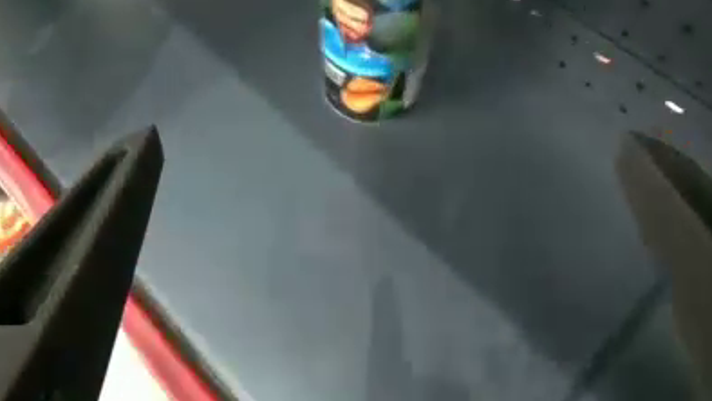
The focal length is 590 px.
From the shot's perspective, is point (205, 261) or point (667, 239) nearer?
point (667, 239)

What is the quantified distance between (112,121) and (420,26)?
20.8 centimetres

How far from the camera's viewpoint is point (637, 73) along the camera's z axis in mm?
386

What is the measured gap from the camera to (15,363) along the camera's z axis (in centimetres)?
7.1

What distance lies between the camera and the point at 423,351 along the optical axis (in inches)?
13.19

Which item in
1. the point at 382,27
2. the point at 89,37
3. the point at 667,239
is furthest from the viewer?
the point at 89,37

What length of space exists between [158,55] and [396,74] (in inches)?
6.83

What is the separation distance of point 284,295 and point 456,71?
0.645 ft

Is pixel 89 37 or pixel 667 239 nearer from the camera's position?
pixel 667 239

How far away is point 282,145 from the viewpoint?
383 mm

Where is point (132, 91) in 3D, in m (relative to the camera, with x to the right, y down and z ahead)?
(-0.151, -0.074, 0.393)

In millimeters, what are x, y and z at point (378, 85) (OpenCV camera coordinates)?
(14, -70, 358)

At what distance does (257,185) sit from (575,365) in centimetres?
21.3

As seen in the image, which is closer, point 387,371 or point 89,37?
point 387,371

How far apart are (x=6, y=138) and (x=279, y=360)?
0.227 meters

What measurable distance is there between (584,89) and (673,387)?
19.8cm

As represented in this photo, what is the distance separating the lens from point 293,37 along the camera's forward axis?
420 millimetres

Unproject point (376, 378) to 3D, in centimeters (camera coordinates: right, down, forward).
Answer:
(1.1, 9.6, 32.7)

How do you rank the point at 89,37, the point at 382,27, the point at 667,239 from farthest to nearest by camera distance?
the point at 89,37, the point at 382,27, the point at 667,239

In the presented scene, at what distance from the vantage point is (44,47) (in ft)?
1.326

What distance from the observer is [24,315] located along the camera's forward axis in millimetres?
82

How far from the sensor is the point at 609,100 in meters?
0.407

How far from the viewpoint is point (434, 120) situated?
0.398 metres
